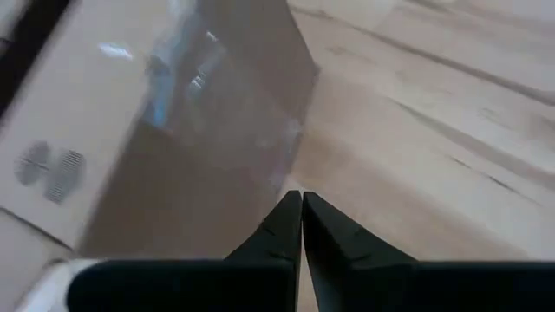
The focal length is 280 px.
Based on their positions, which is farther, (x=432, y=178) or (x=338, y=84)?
(x=338, y=84)

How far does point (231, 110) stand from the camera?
147 millimetres

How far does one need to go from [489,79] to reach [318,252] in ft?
0.61

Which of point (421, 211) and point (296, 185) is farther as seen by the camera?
point (296, 185)

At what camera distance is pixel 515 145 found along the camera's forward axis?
16.9cm

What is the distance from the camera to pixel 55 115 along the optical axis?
118mm

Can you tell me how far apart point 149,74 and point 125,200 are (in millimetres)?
49

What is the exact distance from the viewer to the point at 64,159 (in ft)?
0.35

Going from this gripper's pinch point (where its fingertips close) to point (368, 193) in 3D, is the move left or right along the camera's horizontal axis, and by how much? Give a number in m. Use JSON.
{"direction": "right", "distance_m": 0.051}

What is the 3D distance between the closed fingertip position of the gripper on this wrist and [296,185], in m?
0.10

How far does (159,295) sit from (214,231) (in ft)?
0.41

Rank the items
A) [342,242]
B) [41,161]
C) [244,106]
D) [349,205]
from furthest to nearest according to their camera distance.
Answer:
[349,205] > [244,106] > [41,161] > [342,242]

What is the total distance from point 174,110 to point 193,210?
50 millimetres

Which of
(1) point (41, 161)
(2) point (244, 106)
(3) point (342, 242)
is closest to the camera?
(3) point (342, 242)

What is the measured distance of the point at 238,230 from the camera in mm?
173

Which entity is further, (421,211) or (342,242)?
(421,211)

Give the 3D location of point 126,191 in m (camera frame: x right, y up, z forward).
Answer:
(-0.057, -0.013, 0.106)

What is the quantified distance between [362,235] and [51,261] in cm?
10.6

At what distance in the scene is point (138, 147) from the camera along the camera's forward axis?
106 mm

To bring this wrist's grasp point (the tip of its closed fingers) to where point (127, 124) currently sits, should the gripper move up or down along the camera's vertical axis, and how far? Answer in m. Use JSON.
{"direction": "up", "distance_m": 0.030}

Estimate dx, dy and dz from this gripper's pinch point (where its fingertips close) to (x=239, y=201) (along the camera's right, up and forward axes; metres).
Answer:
(-0.033, -0.008, 0.061)

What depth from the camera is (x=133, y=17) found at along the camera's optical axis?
0.389 feet

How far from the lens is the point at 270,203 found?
7.92 inches

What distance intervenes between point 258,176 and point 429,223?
10.9cm

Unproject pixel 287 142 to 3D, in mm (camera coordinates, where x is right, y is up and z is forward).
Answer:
(8, 11, 210)

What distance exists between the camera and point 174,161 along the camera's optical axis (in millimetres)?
122

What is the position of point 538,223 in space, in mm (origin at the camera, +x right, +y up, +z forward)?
(142, -36, 152)
